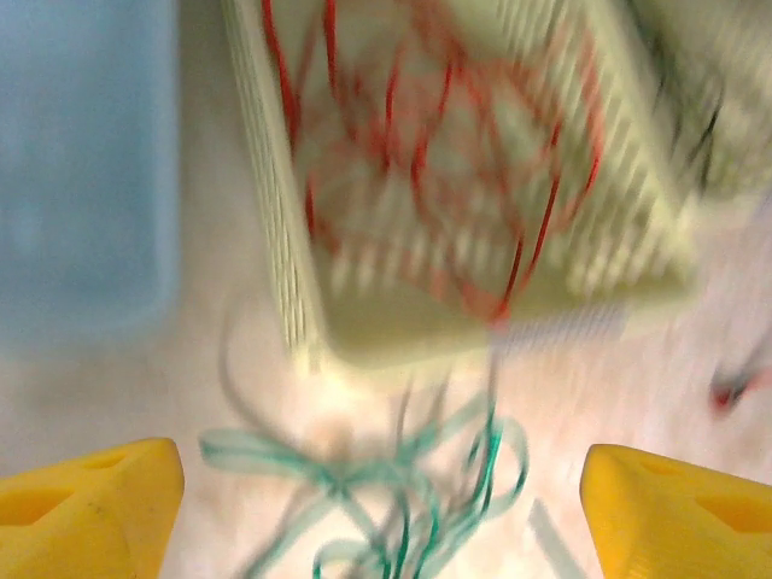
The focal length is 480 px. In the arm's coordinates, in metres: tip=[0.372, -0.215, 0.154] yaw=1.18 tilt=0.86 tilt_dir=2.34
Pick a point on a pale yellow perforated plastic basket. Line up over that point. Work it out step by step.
Pale yellow perforated plastic basket: pixel (618, 270)
Going straight down, the gripper lands at: (250, 455)
Offset right in the picture ≈ 0.201 m
Offset up in the picture ≈ 0.106 m
Picture right, in the arm's axes = (cos(yaw), sin(yaw)) = (cos(1.18), sin(1.18)) = (0.381, 0.925)
Picture up, in the arm's axes = (-sin(yaw), cos(yaw)) = (-0.925, 0.381)
Move = offset right × picture right + offset up × picture up = 0.201 × (0.381, 0.925) + 0.106 × (-0.925, 0.381) = (-0.021, 0.226) m
New position = tip + move = (0.372, -0.215) + (-0.021, 0.226) = (0.351, 0.011) m
Distance to move = √((-0.021)² + 0.226²) = 0.227 m
Lined up already (within 0.02 m)? 0.227 ≥ 0.02, so no
